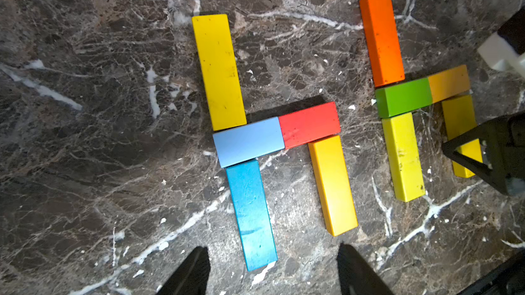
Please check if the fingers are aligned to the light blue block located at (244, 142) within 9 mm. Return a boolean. False
